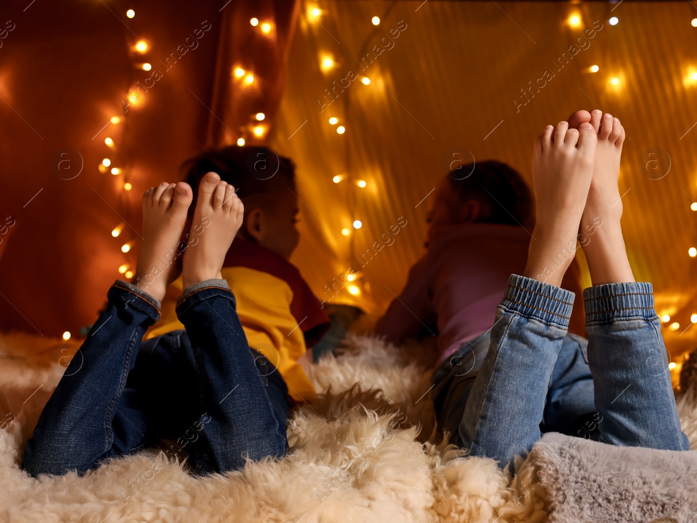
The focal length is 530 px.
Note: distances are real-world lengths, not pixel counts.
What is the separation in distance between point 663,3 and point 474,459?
1.39 meters

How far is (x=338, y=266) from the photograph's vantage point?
132 centimetres

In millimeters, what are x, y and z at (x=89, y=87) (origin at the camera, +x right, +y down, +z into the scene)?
(-564, -380, 1176)

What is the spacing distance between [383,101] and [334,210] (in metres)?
0.33

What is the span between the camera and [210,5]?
1.27 meters

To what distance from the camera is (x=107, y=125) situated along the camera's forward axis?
1198 mm

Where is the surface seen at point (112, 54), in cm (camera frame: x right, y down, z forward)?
(-52, -46, 120)

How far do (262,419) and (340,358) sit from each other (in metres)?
0.40

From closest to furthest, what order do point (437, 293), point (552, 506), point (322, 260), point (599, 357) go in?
point (552, 506) → point (599, 357) → point (437, 293) → point (322, 260)

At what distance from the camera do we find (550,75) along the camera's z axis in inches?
55.3

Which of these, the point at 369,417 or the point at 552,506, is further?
the point at 369,417

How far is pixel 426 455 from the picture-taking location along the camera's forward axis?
0.62 meters

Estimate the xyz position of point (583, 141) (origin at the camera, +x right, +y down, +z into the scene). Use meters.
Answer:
(0.30, -0.16, 0.68)

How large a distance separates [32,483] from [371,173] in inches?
39.9

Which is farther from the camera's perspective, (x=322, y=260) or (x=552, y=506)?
(x=322, y=260)

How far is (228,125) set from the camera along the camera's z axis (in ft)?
4.21

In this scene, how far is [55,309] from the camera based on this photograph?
3.80 feet

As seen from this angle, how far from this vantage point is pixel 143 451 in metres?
0.67

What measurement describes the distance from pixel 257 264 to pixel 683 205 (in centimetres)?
104

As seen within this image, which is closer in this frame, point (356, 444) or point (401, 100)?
point (356, 444)

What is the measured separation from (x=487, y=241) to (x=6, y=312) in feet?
3.34

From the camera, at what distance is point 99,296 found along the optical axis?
46.3 inches

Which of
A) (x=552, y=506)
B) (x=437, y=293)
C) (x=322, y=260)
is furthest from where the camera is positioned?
(x=322, y=260)
